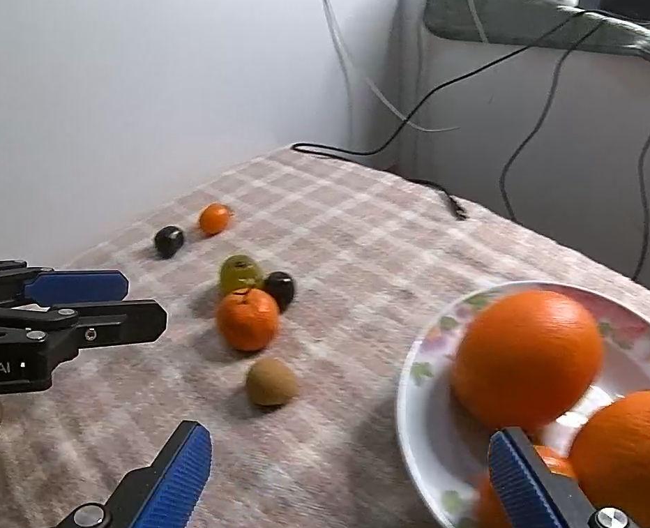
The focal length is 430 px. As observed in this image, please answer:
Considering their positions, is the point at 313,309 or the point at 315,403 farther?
the point at 313,309

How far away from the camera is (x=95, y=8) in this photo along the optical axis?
0.952 ft

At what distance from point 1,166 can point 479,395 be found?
0.390 m

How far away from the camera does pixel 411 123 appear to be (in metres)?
0.664

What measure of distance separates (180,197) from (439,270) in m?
0.265

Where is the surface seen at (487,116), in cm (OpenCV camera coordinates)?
(23.0, -21.8, 56.5)

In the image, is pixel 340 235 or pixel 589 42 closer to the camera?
pixel 340 235

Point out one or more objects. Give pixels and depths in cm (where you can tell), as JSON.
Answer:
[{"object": "kiwi", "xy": [270, 381], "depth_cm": 21.2}, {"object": "green apple", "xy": [241, 273], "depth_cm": 27.3}, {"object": "black cable plug", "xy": [455, 207]}, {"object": "tiny mandarin", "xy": [213, 218], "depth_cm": 35.0}]

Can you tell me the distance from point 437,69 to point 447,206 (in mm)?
331

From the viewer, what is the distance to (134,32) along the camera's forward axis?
0.330m

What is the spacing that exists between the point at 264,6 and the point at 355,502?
47.5 cm

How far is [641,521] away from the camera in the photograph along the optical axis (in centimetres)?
10.3

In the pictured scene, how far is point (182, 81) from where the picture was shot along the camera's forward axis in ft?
1.286

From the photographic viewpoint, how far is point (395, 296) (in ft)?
0.926

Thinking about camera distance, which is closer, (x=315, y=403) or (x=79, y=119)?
(x=315, y=403)

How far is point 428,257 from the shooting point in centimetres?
31.5

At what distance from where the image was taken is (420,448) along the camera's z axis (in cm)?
16.3

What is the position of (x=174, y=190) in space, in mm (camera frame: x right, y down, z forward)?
(-160, -81, 438)
